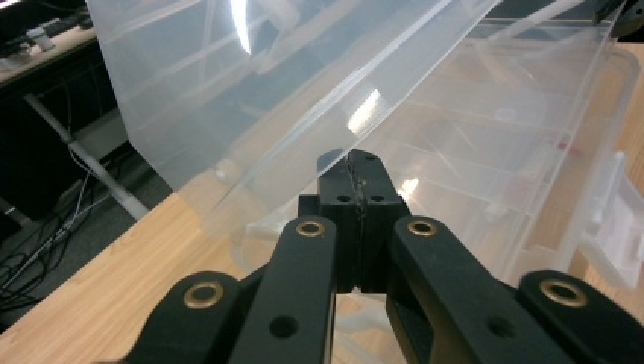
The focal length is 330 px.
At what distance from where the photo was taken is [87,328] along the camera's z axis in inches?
13.06

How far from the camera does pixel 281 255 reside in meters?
0.07

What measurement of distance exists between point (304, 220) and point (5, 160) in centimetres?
203.9

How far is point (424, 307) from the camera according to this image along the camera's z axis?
6.3 centimetres

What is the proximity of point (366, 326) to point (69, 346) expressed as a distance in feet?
0.96

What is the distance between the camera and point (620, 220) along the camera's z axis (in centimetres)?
20.9

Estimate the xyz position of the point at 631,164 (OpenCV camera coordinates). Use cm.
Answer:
(29.2, -1.7, 31.0)

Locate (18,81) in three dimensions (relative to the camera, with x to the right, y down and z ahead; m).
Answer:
(-0.741, -0.248, 0.800)

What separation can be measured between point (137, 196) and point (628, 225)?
179.1 cm

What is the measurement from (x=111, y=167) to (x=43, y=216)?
1.294ft

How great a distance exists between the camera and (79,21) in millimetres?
1088

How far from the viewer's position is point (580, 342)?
0.158ft

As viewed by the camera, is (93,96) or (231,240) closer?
(231,240)

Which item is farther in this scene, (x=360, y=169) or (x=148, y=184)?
(x=148, y=184)

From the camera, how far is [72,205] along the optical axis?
167.4 centimetres

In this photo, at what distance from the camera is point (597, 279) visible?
0.25 metres
